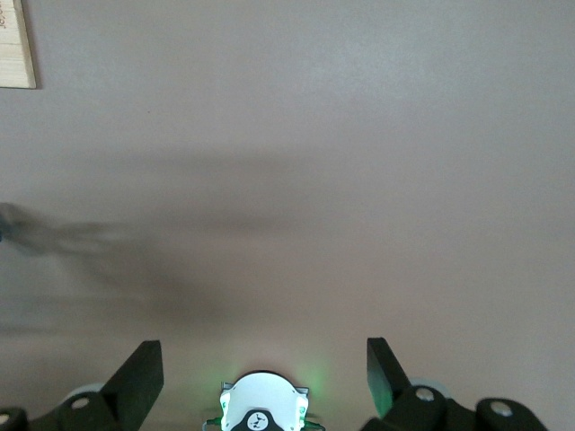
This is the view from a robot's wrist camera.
Q1. Next, the distance between the spot at [32, 183] and the spot at [276, 36].
(A) 50 cm (B) 107 cm (C) 23 cm
A1. A

Q2. Compute the depth of the spot at [276, 36] in camera coordinates.
(A) 90 cm (B) 153 cm (C) 32 cm (D) 53 cm
A2. D

Q3. Between the spot at [30, 286] and the spot at [561, 193], which is nearer the lens?
(A) the spot at [561, 193] (B) the spot at [30, 286]
A3. A

